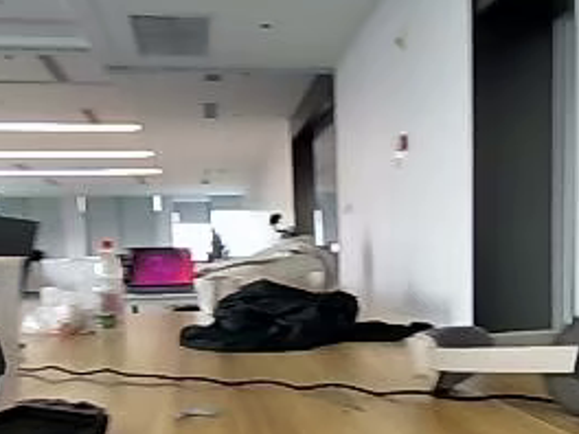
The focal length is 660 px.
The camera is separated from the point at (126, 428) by 63 cm.
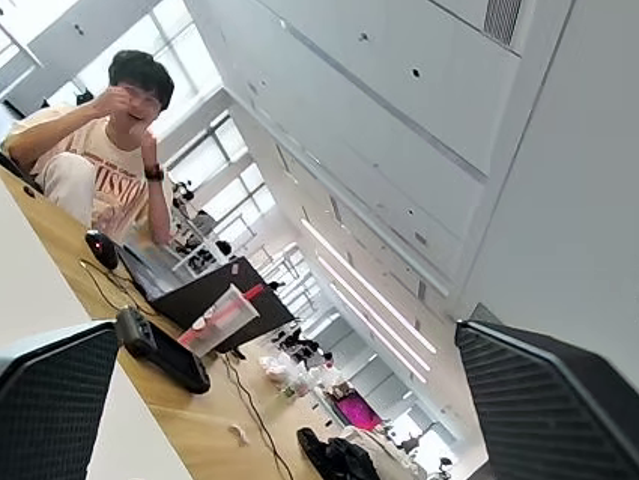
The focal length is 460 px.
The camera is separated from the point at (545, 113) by 238 cm.
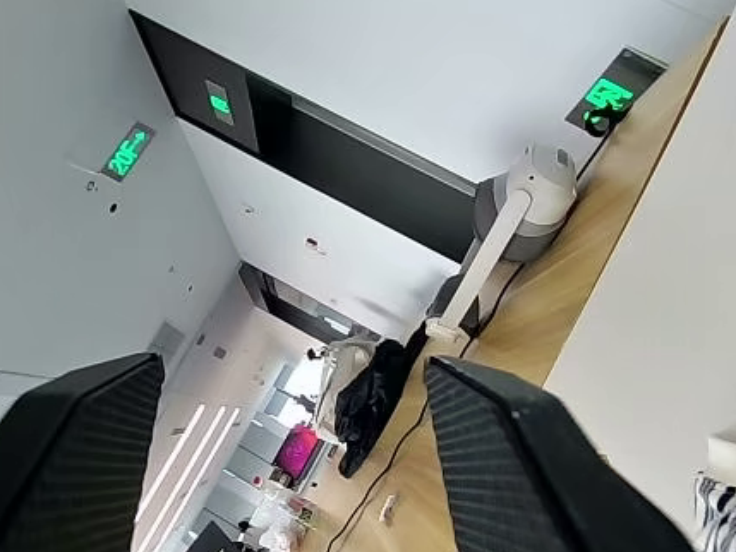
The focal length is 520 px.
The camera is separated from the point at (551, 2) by 139 cm.
